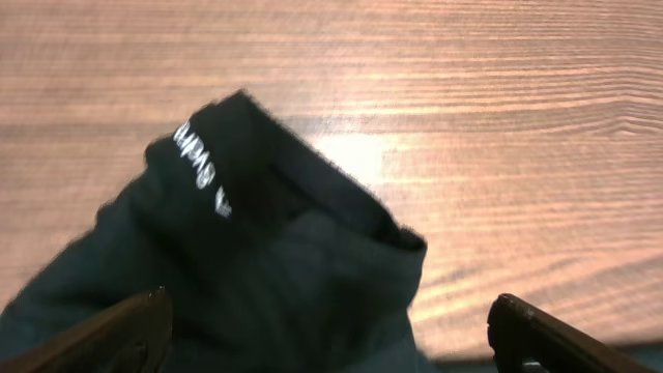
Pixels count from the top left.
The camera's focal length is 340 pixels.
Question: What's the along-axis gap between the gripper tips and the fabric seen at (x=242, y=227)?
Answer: ~8.5 cm

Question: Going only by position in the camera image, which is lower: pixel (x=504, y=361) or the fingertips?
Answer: pixel (x=504, y=361)

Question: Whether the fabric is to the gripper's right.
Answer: nope

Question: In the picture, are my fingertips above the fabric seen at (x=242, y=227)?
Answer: nope

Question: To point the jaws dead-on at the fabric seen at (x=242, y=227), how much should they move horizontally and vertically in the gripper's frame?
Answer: left by 4.9 cm; down by 2.9 cm

